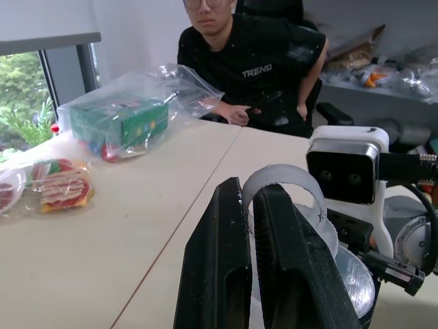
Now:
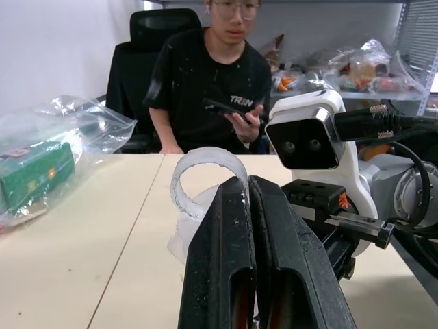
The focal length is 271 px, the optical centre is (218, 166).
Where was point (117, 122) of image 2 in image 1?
[207, 91]
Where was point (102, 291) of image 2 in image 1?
[182, 216]
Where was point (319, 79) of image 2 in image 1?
[416, 78]
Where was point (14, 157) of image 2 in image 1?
[130, 107]
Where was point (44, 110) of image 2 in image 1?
[153, 73]
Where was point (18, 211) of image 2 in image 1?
[128, 148]
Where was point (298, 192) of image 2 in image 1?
moved
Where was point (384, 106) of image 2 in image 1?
moved
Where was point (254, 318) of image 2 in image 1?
on the gripper
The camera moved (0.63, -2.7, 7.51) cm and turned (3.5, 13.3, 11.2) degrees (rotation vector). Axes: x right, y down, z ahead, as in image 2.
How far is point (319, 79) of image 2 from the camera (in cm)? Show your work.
Same point in image 1: (416, 78)
Lens distortion: small
With the camera's turn undone = (416, 78) rotated by (-3.5, -13.3, -11.2) degrees = (314, 79)
Parallax in x = 314 − 319 = -5 px, too small to triangulate
Depth by eye ≈ 139.0 cm
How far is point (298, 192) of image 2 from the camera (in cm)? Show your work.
Same point in image 1: it moved, so can't triangulate
Depth by eye ≈ 16.9 cm
